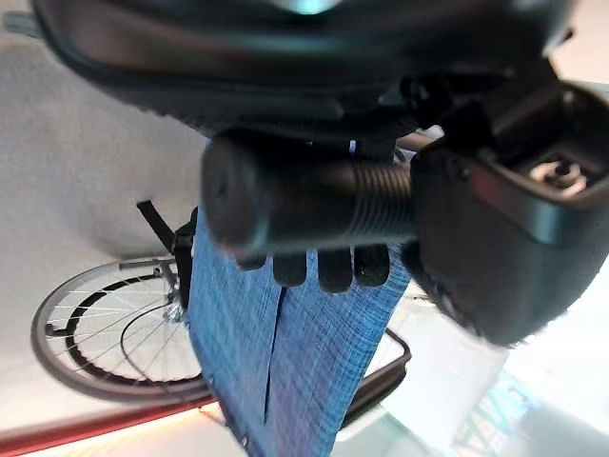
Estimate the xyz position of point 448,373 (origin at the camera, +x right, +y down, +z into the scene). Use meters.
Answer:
(0.678, 0.708, 1.507)

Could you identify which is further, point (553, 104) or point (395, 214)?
point (395, 214)

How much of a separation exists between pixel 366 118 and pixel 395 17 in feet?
0.074

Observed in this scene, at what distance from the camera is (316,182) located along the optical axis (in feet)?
0.219

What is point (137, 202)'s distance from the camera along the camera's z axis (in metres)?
0.698

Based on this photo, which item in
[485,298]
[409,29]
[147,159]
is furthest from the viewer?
[147,159]

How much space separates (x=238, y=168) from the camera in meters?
0.063

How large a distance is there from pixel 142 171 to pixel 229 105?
740 mm

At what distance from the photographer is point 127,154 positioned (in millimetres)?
632

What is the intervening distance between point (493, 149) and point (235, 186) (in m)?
0.054

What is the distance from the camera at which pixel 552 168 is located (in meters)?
0.053

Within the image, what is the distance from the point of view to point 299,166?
65mm

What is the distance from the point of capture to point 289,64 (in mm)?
46

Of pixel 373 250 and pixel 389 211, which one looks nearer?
pixel 389 211

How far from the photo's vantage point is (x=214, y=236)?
0.074 meters

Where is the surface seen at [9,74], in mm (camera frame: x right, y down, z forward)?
(-514, -270, 464)

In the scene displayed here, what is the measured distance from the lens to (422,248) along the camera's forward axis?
0.253 feet

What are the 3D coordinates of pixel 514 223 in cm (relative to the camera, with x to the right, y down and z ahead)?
(3.7, -0.3, 5.5)

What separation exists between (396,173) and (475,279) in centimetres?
3.2

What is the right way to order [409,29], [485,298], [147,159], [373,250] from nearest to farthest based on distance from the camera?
[409,29]
[485,298]
[373,250]
[147,159]

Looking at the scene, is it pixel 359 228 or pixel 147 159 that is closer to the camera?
pixel 359 228

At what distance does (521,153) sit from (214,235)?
7.0cm
